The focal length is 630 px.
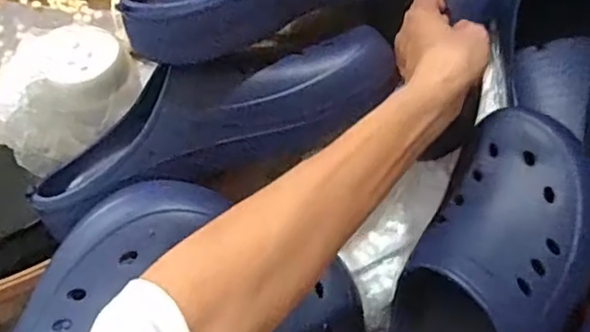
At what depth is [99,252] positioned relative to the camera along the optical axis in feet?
1.378

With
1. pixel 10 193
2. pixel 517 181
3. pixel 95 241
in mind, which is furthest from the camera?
pixel 10 193

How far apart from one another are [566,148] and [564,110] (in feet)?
0.262

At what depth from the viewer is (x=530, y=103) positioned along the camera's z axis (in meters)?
0.538

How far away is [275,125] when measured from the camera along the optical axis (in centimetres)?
46.6

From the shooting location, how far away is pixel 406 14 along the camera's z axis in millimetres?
463

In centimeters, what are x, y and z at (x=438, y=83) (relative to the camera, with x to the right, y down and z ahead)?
(9.0, -5.3, 38.9)

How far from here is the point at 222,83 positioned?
44.5cm

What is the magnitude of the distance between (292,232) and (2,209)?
0.332m

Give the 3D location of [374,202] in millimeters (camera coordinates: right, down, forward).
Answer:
(49, 22, 384)

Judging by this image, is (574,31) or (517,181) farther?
(574,31)

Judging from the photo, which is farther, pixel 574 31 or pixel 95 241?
pixel 574 31

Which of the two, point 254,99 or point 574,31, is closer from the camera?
point 254,99

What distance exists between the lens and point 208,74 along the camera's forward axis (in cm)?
44.2

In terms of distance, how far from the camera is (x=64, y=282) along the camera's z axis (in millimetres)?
423

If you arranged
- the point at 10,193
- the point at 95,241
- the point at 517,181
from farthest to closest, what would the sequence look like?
the point at 10,193, the point at 517,181, the point at 95,241

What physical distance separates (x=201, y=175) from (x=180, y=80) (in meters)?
0.077

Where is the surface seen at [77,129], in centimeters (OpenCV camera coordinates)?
(-18.1, -3.2, 52.4)

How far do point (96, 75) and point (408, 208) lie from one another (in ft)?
0.955

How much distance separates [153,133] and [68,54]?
0.124 m

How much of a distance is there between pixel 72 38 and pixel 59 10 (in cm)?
23.6

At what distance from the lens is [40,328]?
0.419 m

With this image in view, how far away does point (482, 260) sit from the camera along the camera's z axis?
0.444 metres
